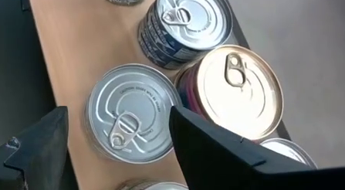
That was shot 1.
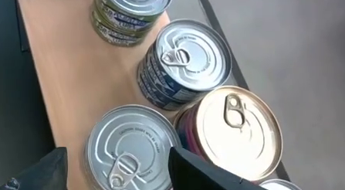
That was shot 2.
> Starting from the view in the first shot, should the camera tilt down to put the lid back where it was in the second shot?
No.
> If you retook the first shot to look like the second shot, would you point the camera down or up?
Up.
